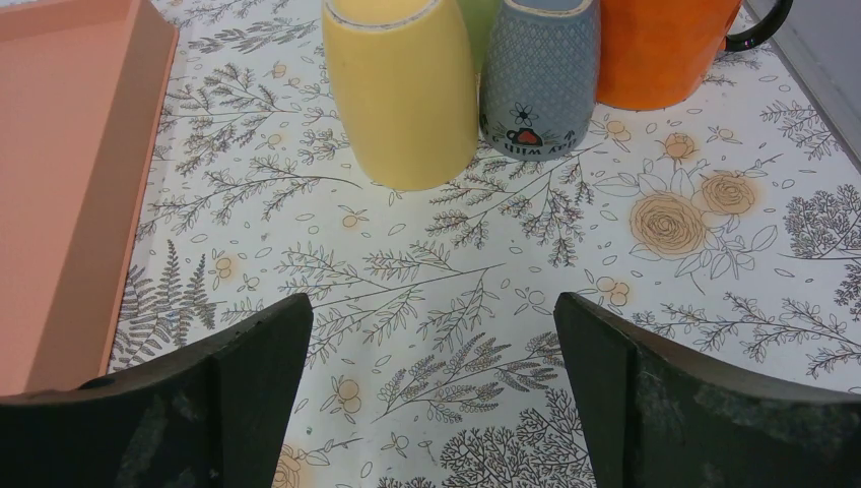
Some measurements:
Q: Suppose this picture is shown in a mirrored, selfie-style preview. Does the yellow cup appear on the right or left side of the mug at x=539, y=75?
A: Right.
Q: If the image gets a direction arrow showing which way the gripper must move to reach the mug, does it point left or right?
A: Right.
